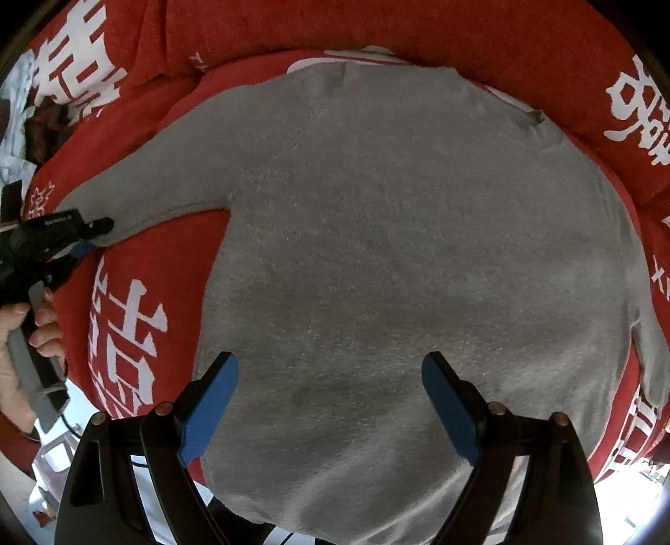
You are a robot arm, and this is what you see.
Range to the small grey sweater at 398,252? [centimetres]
That's 16.9 centimetres.
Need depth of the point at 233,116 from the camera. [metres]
About 0.201 metres.
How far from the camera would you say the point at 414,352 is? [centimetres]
That's 15.5 centimetres.
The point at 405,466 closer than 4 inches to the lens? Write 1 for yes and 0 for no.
0
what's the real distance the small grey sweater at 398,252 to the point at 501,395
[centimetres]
Best guess: 13.1 centimetres.
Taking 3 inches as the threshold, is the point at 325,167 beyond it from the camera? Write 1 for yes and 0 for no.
1
